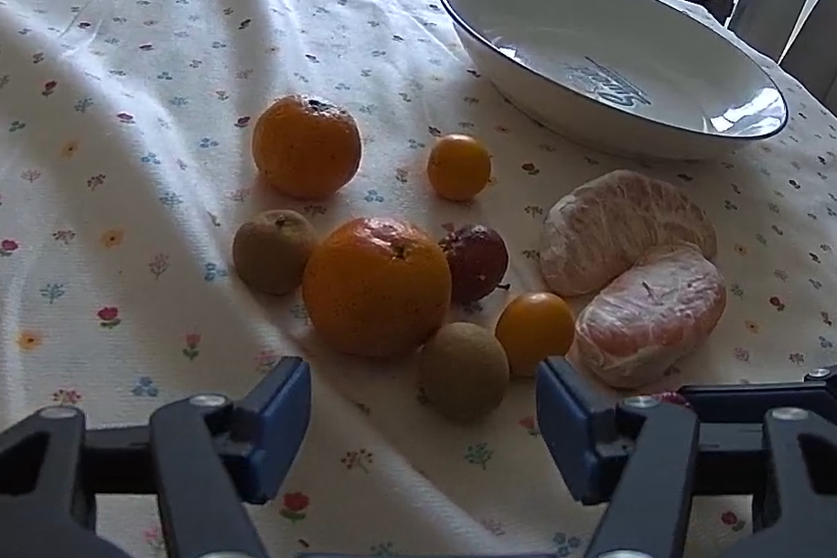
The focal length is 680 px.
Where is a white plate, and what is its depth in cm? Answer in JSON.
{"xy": [605, 63], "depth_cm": 40.5}
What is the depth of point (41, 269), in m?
0.189
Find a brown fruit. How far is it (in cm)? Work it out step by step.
Location: (477, 253)
Opposite edges: (469, 225), (484, 296)
Size in the image = sqrt((484 - 469)^2 + (296 - 225)^2) = 73 px
Physical size: about 2.4 cm
Distance from the camera = focal length * physical size / size in the image = 680 * 2.4 / 73 = 22.4 cm
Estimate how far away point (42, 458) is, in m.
0.081
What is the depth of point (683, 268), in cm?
23.6
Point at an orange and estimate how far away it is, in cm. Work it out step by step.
Location: (376, 283)
Opposite edges: (302, 288), (450, 288)
Size in the image = 450 - 302 = 148 px
Physical size: about 4.2 cm
Distance from the camera = focal length * physical size / size in the image = 680 * 4.2 / 148 = 19.3 cm
